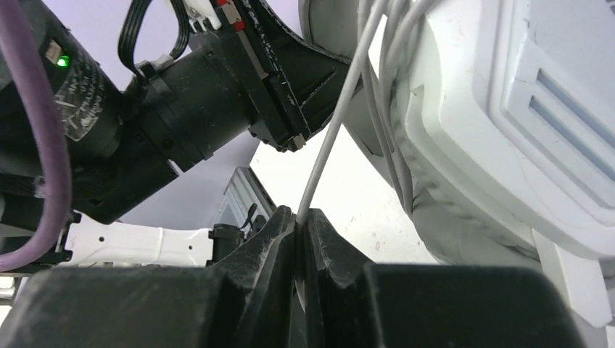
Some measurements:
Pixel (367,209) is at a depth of 0.464 meters.
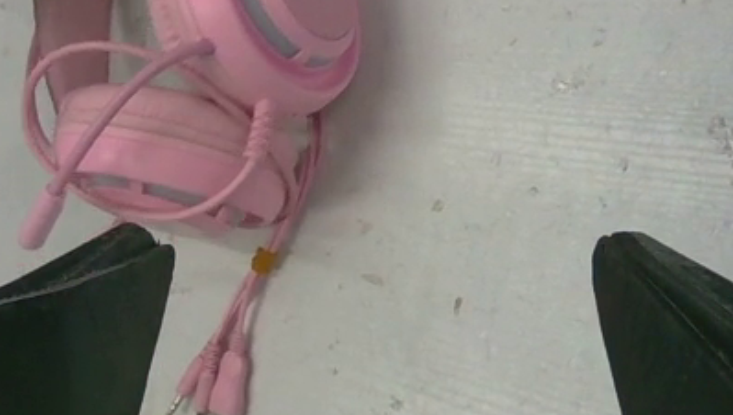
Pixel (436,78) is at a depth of 0.353 meters.
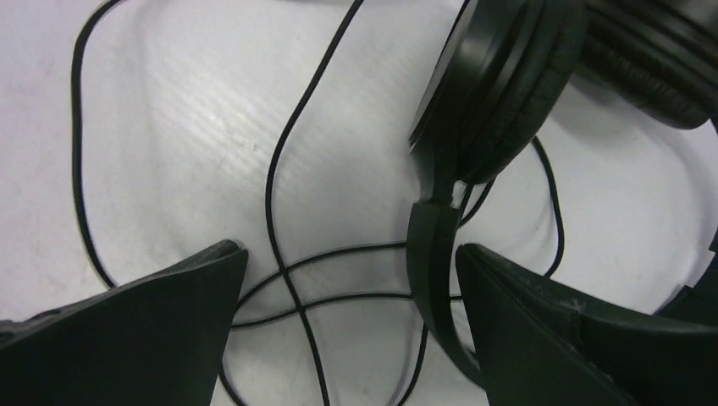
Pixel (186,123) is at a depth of 0.143 meters.
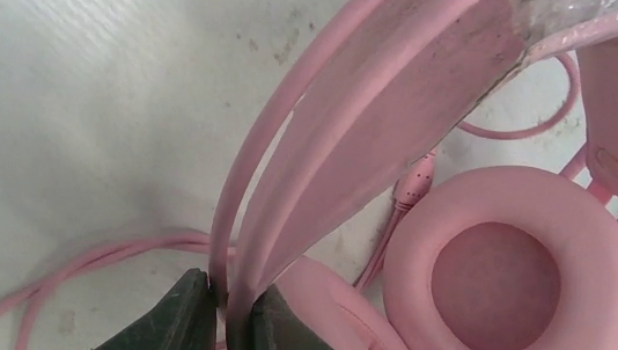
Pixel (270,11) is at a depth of 0.203 meters.
